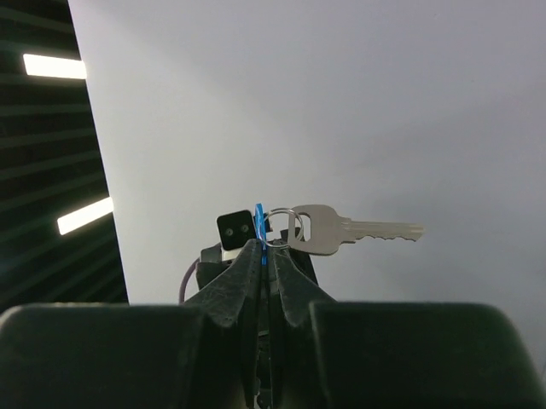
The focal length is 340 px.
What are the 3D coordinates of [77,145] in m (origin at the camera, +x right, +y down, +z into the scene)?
(-1.791, -0.536, 3.072)

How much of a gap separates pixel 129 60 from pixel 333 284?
0.59m

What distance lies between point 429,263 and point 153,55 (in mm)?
644

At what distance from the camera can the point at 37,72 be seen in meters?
2.64

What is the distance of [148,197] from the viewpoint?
721 mm

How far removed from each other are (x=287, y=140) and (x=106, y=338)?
1.951 feet

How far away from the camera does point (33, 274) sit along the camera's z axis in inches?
110.49

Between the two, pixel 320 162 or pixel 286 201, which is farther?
pixel 286 201

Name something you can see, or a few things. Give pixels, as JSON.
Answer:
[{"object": "tag", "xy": [260, 221]}, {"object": "silver key", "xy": [350, 231]}, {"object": "thin metal ring", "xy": [281, 227]}]

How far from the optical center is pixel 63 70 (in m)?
2.84

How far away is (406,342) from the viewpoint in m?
0.03

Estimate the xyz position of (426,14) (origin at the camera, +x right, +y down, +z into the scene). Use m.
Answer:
(0.233, -0.284, 0.498)

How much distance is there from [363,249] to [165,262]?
17.33 inches

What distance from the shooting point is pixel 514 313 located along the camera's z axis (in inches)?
24.48

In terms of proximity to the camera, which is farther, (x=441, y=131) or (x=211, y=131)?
(x=211, y=131)

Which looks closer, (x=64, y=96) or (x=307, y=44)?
(x=307, y=44)

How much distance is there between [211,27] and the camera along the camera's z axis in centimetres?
57.9

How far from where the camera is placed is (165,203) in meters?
0.71
